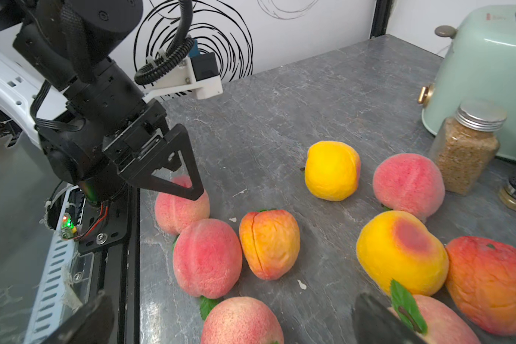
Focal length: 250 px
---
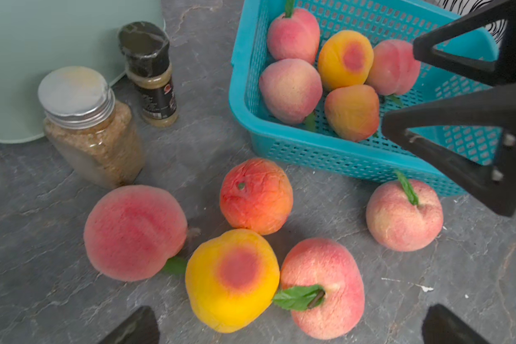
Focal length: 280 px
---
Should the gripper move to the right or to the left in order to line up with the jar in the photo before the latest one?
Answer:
right
